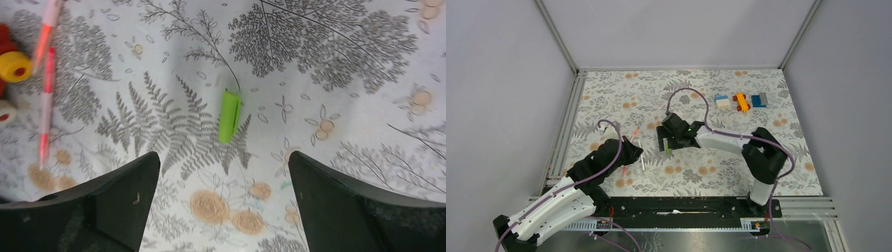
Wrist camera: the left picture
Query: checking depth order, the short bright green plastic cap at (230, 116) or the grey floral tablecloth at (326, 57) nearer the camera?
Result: The grey floral tablecloth.
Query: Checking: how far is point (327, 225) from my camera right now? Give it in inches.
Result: Approximately 3.7 inches.
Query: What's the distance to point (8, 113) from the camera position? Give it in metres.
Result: Approximately 0.237 metres.
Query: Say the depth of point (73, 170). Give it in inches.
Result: Approximately 10.1 inches.
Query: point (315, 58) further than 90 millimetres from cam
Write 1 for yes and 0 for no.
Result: 1
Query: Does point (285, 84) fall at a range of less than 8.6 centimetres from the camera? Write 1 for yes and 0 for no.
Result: 0
